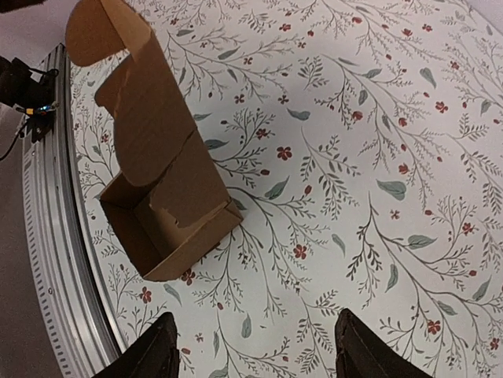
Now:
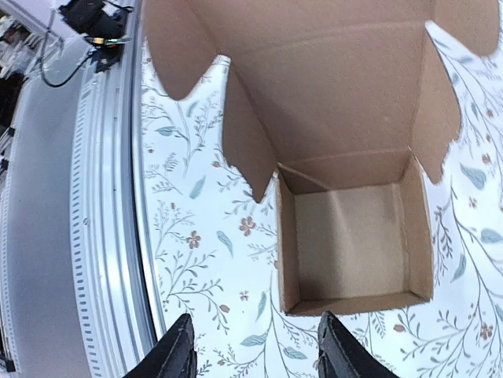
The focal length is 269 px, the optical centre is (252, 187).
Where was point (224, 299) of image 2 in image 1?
[183, 343]
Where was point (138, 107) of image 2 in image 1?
[76, 174]
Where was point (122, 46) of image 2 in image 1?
[53, 112]
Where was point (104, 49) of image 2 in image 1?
[36, 117]
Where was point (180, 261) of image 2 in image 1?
[138, 315]
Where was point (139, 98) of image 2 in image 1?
[75, 165]
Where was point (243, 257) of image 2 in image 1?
[190, 304]
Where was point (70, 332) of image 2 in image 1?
out of view
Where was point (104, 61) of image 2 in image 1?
[38, 130]
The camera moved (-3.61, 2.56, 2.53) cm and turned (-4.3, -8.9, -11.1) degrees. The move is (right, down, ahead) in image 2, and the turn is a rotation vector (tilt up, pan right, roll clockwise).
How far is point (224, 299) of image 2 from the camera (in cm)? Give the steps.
Match in image 1: (183, 343)
Lens distortion: too large to triangulate
Estimated depth ≈ 25.2 cm
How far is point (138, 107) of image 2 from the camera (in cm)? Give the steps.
Match in image 1: (76, 174)
Lens distortion: too large to triangulate
Estimated depth ≈ 36.7 cm
